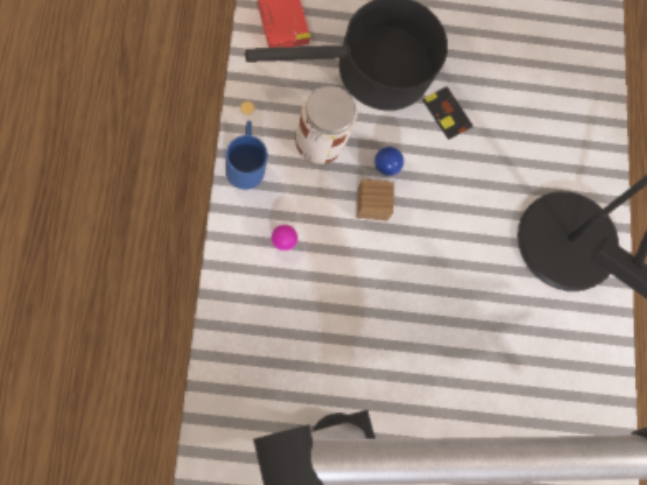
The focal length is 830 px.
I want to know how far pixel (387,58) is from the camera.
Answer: about 1.45 m
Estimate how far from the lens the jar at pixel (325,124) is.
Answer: about 1.25 m
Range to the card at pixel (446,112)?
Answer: about 1.44 m
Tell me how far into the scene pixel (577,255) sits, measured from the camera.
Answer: about 1.39 m
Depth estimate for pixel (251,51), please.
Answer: about 1.29 m
